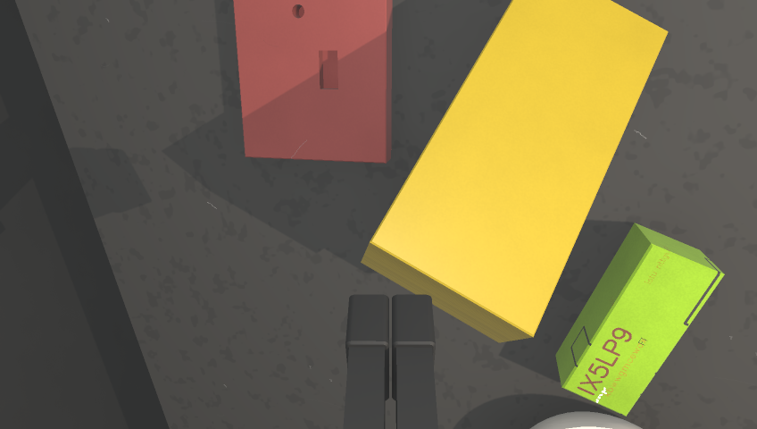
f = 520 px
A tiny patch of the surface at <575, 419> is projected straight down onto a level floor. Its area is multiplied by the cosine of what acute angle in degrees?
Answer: Roughly 72°
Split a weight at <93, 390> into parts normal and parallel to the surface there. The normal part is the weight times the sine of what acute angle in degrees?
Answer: Roughly 0°
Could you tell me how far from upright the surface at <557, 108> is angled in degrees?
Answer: Roughly 51°
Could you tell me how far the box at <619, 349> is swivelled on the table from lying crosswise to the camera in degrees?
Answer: Roughly 69°
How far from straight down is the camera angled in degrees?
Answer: Roughly 21°
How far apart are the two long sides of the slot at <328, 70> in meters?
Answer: Roughly 0.01 metres
